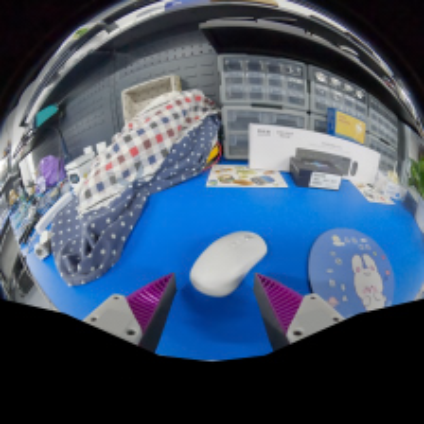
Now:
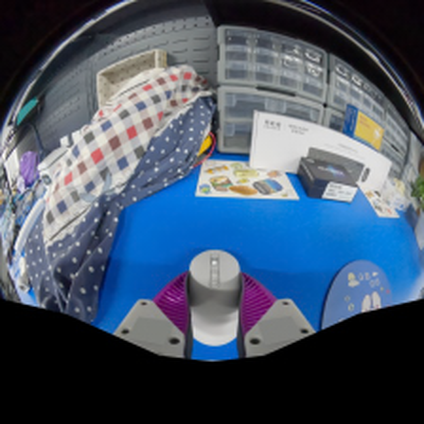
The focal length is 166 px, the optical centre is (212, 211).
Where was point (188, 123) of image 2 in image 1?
[200, 135]
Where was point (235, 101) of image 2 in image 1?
[235, 117]
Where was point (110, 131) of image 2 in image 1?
[144, 136]
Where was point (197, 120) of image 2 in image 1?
[207, 132]
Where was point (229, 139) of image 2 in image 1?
[233, 148]
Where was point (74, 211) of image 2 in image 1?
[110, 191]
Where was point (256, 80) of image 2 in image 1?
[250, 99]
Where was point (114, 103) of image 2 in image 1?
[141, 118]
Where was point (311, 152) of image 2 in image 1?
[298, 152]
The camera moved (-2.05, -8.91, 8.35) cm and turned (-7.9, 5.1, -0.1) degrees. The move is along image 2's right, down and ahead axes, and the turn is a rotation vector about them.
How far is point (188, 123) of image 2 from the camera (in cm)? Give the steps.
Match in image 1: (200, 135)
Lens distortion: too large to triangulate
Depth by eye ≈ 31.0 cm
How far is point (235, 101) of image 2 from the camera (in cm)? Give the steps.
Match in image 1: (235, 117)
Lens distortion: too large to triangulate
Depth by eye ≈ 32.9 cm
